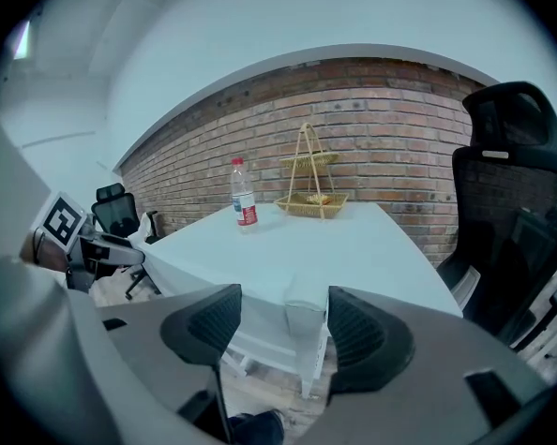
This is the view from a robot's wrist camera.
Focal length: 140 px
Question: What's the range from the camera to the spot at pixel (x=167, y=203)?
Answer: roughly 115.4 cm

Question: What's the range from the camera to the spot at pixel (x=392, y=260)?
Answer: roughly 23.0 cm

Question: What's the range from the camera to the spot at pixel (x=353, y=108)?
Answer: roughly 47.0 cm

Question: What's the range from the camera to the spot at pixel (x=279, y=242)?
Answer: roughly 36.3 cm

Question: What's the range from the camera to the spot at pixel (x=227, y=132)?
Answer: roughly 70.7 cm

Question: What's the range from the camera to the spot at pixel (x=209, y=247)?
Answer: roughly 37.0 cm

